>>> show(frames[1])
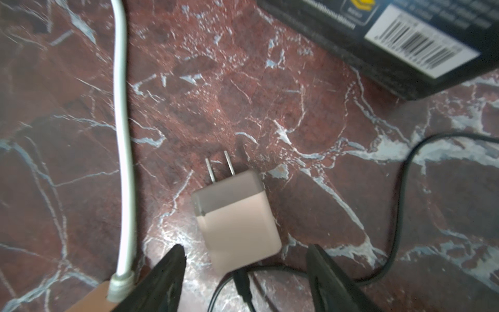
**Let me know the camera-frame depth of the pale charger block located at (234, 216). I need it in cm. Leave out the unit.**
9.8

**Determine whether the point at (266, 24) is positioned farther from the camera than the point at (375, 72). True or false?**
True

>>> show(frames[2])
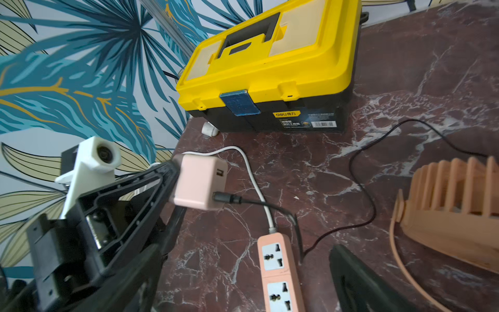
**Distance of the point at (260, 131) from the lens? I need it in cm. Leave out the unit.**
44.0

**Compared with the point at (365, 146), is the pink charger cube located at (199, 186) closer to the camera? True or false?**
True

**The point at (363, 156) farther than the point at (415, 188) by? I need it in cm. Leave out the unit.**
12.2

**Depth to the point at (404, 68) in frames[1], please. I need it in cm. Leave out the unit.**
9.8

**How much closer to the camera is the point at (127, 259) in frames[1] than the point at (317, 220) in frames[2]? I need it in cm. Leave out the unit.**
18.9

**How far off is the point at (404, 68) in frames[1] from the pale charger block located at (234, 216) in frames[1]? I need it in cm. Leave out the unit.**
12.3

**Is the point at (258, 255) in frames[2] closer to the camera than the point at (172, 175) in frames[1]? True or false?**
False

